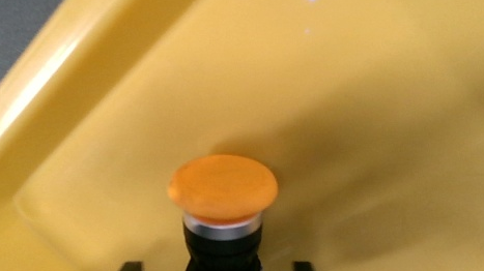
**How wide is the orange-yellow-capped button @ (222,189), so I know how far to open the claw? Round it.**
4 cm

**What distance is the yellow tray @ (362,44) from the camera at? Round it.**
13 cm

